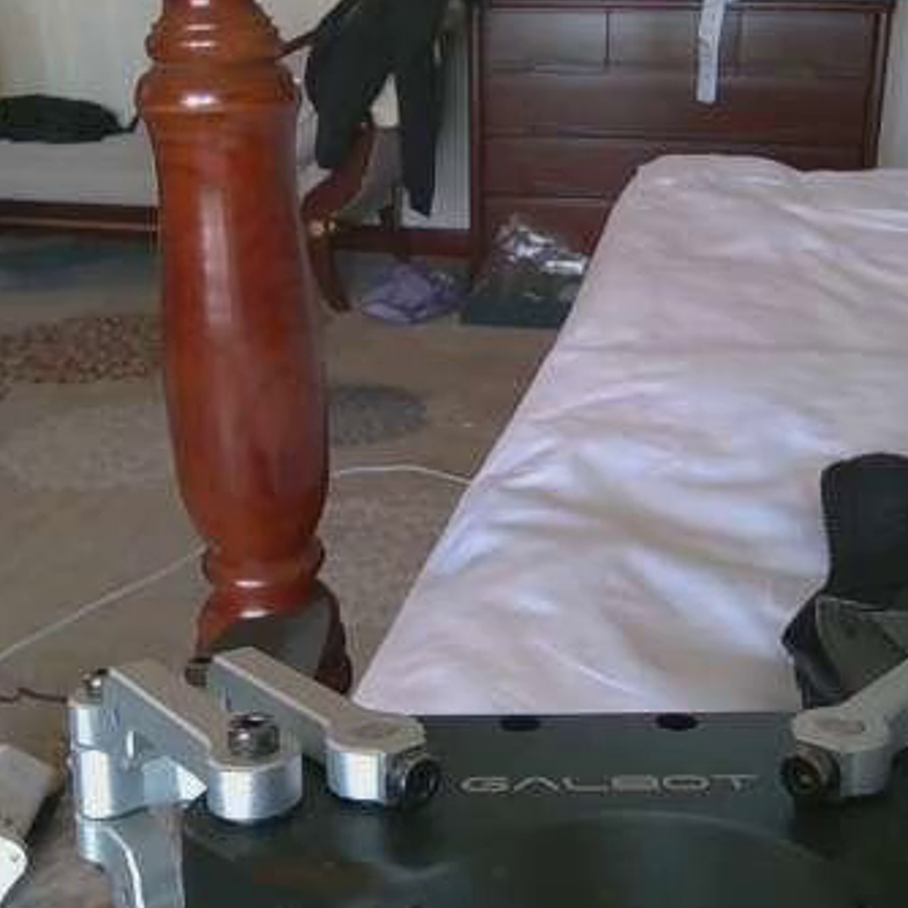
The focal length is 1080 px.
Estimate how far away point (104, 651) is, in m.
1.494
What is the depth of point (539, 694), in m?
0.401
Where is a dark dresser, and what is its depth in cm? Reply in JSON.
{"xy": [583, 74], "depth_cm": 302.9}
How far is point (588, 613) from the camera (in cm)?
45.3
